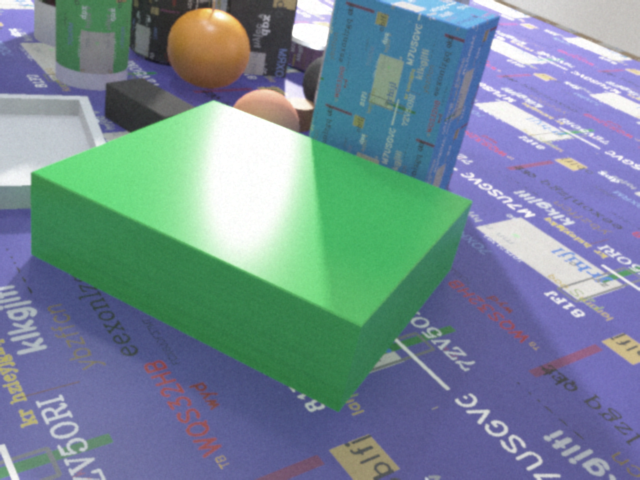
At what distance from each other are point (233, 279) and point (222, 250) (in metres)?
0.017

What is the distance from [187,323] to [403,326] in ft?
0.416

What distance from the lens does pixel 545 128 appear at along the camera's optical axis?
818 mm

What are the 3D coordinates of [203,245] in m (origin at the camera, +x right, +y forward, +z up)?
(-0.059, 0.380, -0.003)

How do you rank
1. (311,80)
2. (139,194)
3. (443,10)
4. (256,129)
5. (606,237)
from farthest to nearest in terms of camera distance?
(311,80), (606,237), (256,129), (443,10), (139,194)

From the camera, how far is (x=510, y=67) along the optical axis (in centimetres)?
101.2

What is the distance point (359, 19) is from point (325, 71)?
4.4 cm

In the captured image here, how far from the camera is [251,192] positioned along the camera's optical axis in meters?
0.440

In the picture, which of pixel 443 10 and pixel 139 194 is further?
pixel 443 10

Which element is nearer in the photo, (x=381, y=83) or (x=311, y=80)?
(x=381, y=83)

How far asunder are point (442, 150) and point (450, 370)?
0.540 ft

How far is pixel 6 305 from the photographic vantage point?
1.304 ft

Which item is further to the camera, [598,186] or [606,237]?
[598,186]

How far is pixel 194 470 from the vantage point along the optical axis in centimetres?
32.7

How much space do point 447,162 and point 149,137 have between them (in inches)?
8.27

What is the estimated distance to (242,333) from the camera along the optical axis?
1.259ft

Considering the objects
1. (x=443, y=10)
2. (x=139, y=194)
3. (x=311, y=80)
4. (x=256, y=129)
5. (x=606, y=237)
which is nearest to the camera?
(x=139, y=194)

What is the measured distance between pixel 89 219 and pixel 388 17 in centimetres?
22.5

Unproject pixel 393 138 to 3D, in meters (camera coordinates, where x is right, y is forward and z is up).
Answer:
(0.050, 0.506, 0.069)

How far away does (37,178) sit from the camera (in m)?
0.412

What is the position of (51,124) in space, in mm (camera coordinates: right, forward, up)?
(-211, 589, 91)

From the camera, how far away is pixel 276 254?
1.266 feet

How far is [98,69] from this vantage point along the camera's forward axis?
2.180 ft
